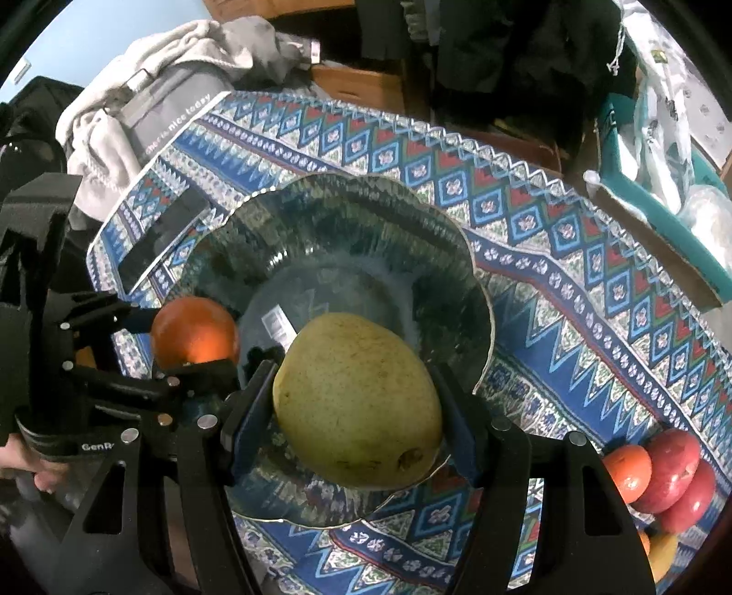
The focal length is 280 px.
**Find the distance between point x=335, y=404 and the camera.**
Somewhere near 7.9 centimeters.

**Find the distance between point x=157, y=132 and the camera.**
Somewhere near 35.6 centimeters.

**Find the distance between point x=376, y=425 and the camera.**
Somewhere near 7.6 centimeters.

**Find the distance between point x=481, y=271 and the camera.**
Somewhere near 18.8 centimeters.

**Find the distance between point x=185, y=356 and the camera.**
Somewhere near 14.3 centimeters.

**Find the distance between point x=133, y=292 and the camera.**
Somewhere near 27.4 centimeters.

